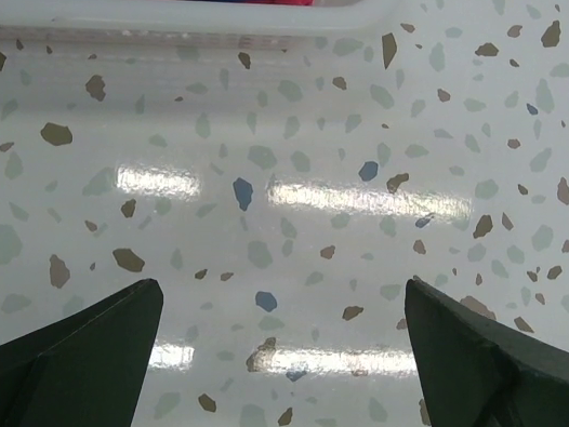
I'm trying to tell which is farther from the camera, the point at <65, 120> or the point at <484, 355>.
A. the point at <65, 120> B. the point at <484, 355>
A.
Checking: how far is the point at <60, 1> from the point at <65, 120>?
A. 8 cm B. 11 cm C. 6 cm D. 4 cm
B.
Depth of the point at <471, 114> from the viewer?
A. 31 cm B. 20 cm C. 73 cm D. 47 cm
A.
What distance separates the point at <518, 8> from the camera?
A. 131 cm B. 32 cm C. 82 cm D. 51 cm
B.
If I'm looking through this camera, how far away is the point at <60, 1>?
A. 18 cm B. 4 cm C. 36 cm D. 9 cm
A.
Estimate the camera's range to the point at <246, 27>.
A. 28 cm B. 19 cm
B.
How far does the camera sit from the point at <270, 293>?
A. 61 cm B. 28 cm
B.
